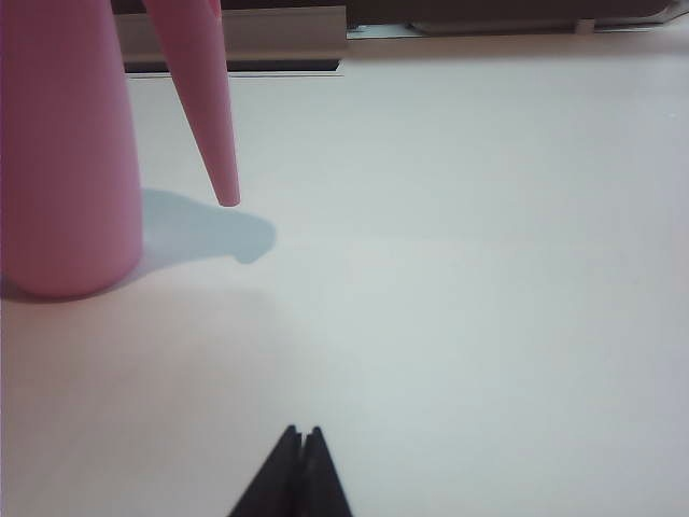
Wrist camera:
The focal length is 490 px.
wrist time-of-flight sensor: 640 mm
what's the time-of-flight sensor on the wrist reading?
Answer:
it's reading 640 mm.
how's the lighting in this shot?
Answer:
it's bright, with a soft shadow falling on the white surface.
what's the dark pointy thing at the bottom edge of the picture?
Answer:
the tips of the gripper
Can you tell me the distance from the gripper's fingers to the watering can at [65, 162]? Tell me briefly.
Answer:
The watering can at [65, 162] lies roughly 23.4 cm from the fingertips.
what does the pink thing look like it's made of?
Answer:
smooth plastic, by the look of it
